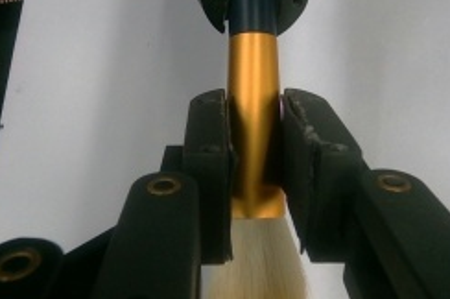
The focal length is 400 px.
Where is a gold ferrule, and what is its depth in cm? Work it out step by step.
Position in the image: (251, 80)
Edge pixels: (255, 34), (258, 216)
Size in the image = sqrt((258 - 255)^2 + (216 - 34)^2) = 182 px
Physical size ≈ 4.3 cm
Distance from the camera = focal length * physical size / size in the image = 400 * 4.3 / 182 = 9.5 cm
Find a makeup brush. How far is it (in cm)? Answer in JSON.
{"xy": [257, 283], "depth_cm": 9.1}
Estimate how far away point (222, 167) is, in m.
0.076
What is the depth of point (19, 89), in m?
0.196
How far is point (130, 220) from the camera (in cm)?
6.5
